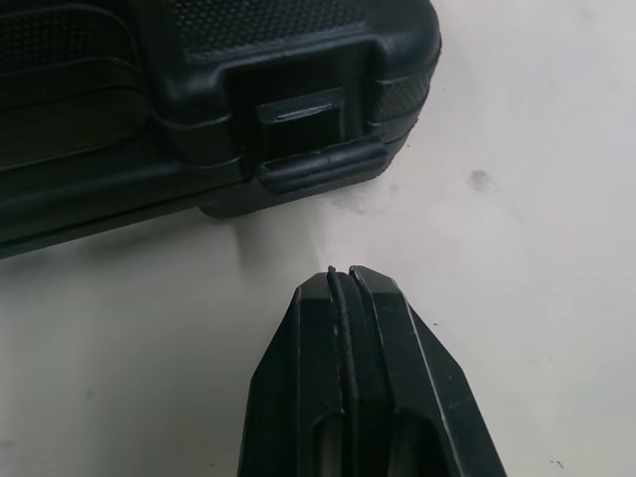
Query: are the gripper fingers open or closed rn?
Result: The gripper fingers are closed, with their tips together.
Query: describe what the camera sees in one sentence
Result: A black gripper points at a white surface, with part of a black textured plastic case lying at the upper left.
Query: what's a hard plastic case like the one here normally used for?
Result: storing and carrying tools or equipment
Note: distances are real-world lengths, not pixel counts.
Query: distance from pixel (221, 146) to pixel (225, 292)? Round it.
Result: Somewhere around 5 cm.
